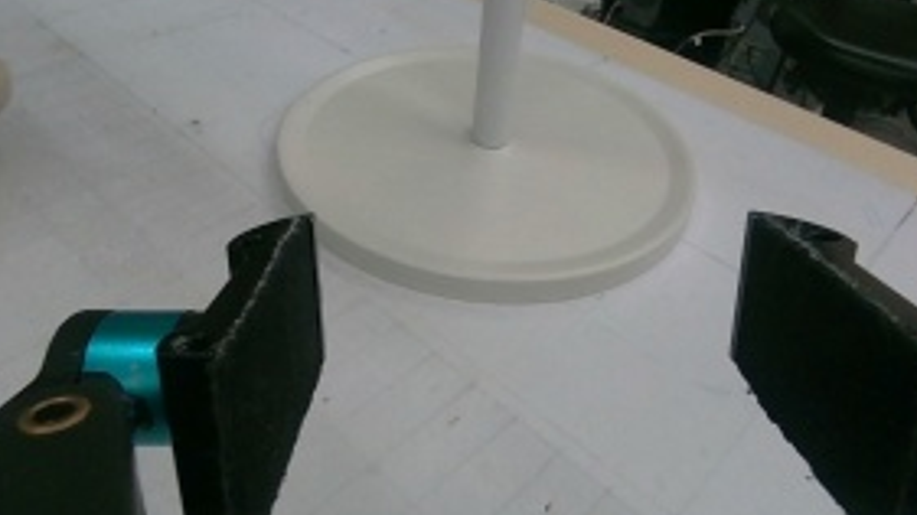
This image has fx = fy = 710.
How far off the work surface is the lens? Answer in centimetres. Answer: 19.8 cm
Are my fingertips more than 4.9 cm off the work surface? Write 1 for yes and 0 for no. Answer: 1
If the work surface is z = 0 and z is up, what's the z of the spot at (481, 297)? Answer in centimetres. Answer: 0.0 cm
